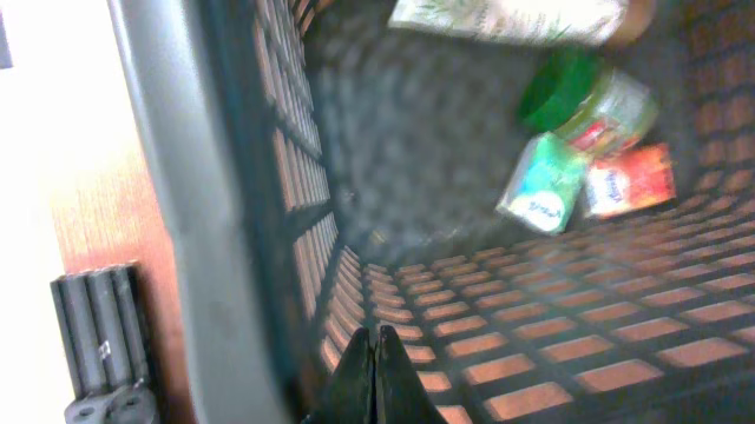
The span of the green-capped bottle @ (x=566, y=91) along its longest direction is 10.0 centimetres.
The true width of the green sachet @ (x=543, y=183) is 5.8 centimetres.
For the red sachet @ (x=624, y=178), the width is 5.2 centimetres.
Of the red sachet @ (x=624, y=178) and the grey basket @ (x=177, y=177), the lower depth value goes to the grey basket.
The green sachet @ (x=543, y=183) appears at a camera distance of 32.9 centimetres.
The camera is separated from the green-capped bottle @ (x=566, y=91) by 30.3 centimetres.
